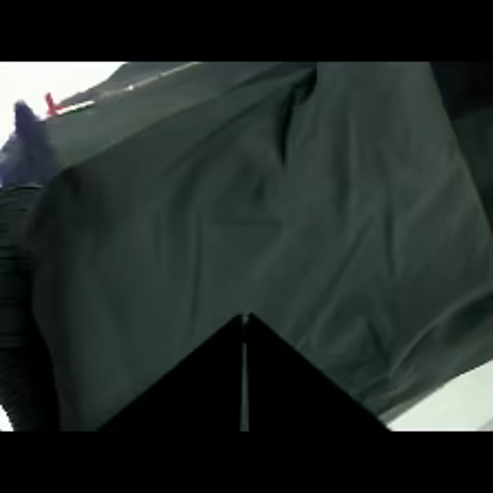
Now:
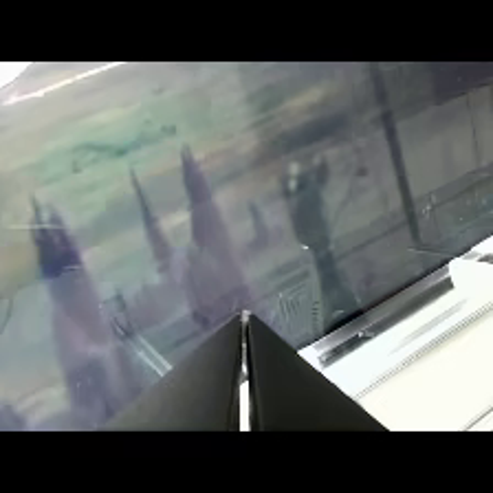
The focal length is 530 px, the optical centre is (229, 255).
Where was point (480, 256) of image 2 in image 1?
out of view
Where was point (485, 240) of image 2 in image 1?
out of view
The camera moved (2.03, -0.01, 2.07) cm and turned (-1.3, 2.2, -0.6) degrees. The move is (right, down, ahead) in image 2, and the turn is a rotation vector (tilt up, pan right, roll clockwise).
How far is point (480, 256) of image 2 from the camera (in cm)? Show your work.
In image 1: out of view, so can't triangulate
Estimated depth: about 46.4 cm
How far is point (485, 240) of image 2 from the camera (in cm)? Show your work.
In image 1: out of view, so can't triangulate
Estimated depth: about 46.6 cm
